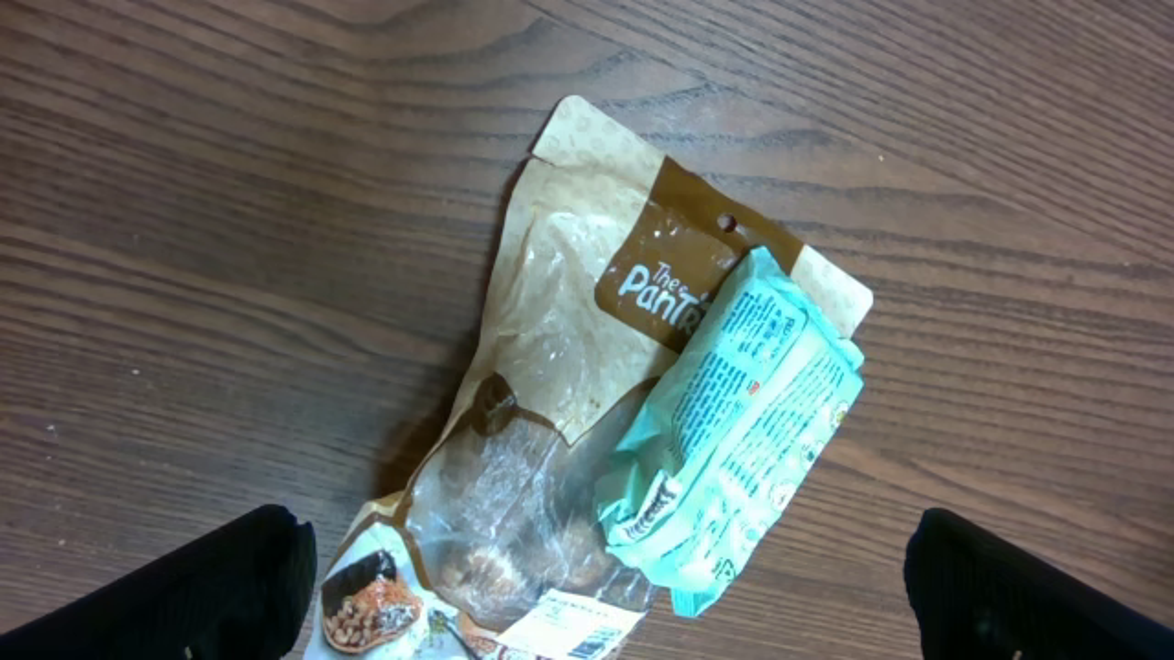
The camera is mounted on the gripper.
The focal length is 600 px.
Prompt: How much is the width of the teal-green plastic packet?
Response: 69mm.

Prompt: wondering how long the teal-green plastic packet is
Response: 116mm.

